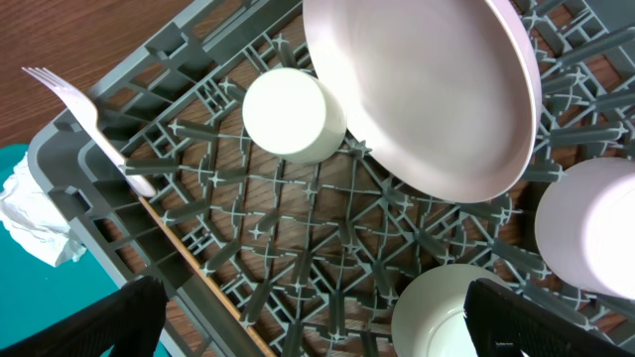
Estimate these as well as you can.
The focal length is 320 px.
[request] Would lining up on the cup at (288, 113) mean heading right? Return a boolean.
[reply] false
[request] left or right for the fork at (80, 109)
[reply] I'm going with left.
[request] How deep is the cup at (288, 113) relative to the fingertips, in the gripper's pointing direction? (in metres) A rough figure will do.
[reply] Roughly 0.14 metres ahead of the tips.
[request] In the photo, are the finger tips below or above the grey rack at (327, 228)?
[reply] In the photo, the finger tips are below the grey rack at (327, 228).
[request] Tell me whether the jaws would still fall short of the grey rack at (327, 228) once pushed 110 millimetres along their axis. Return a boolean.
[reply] true
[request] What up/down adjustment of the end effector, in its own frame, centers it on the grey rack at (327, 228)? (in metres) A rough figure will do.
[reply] Move 0.12 metres down.
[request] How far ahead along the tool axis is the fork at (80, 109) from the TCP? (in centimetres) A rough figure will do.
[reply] I'd say 17 centimetres.
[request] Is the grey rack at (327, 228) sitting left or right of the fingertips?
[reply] Right!
